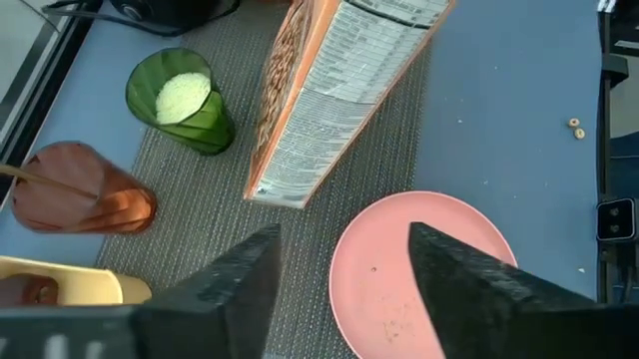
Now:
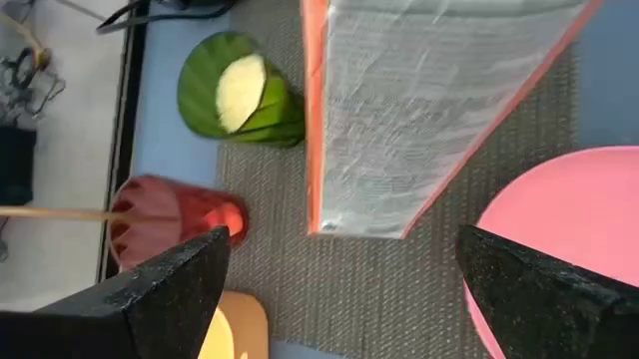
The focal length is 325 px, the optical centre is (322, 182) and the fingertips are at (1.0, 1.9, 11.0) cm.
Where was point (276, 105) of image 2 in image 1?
[212, 114]
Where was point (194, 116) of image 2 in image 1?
[135, 104]
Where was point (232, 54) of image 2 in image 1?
[182, 67]
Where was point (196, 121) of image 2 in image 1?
[136, 108]
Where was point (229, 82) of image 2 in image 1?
[174, 87]
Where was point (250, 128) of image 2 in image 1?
[188, 124]
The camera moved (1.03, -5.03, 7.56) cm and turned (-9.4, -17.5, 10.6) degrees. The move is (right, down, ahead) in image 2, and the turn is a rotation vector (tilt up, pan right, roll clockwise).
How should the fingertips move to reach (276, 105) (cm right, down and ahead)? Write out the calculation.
Match in image 1: (212, 114)
Lens distortion: small
Without the rotation = (212, 114) rotated by (9.4, 17.5, -10.6) degrees = (297, 74)
Parallax in y = 74 - 105 = -31 px
Pixels from centre = 74 - 182 = -108 px
Depth = (focal length * move down - pixels from centre * move ahead) / parallax = (325 * (-5.03) - (-108) * 7.56) / (-31) = (-1634.75 - (-816.48)) / (-31) = -818.27 / (-31) = 26.4 cm
Right of the camera = (x - centre x) * depth / focal length = (276 - 322) * 26.4 / 325 = -3.7 cm
Down from the camera = (y - centre y) * depth / focal length = (105 - 182) * 26.4 / 325 = -6.3 cm
Offset = (right, down, depth) - fingertips = (-3.7, -6.3, 26.4) - (1.0, 1.9, 11.0) = (-4.7, -8.2, 15.4) cm
Would the fingertips close on that exact spot? no
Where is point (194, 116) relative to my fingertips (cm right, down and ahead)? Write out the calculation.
Match in image 1: (135, 104)
Lens distortion: small
Without the rotation = (135, 104) rotated by (9.4, 17.5, -10.6) degrees = (231, 83)
Parallax in x = 231 - 194 = 37 px
Pixels from centre = 231 - 322 = -91 px
Depth = (focal length * move right - pixels from centre * move ahead) / parallax = (325 * 1.03 - (-91) * 7.56) / 37 = (334.75 - (-687.96)) / 37 = 1022.71 / 37 = 27.6 cm
Right of the camera = (x - centre x) * depth / focal length = (194 - 322) * 27.6 / 325 = -10.9 cm
Down from the camera = (y - centre y) * depth / focal length = (116 - 182) * 27.6 / 325 = -5.6 cm
Offset = (right, down, depth) - fingertips = (-10.9, -5.6, 27.6) - (1.0, 1.9, 11.0) = (-11.9, -7.5, 16.6) cm
Would the fingertips close on that exact spot? no
